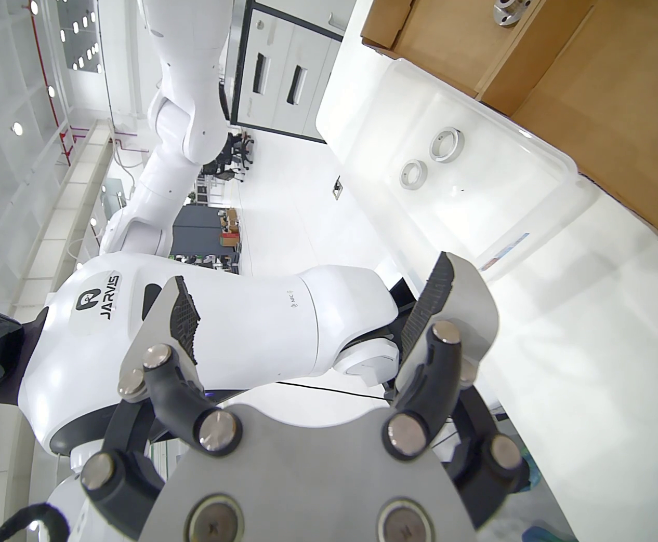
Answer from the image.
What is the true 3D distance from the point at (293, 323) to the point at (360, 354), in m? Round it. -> around 0.15 m
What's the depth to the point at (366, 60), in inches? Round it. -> around 21 in
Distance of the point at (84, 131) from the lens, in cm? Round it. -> around 421 cm
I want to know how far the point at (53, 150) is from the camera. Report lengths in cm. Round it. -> around 365 cm
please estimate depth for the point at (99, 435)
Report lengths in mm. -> around 286 mm
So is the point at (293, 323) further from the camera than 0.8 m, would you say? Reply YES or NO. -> NO
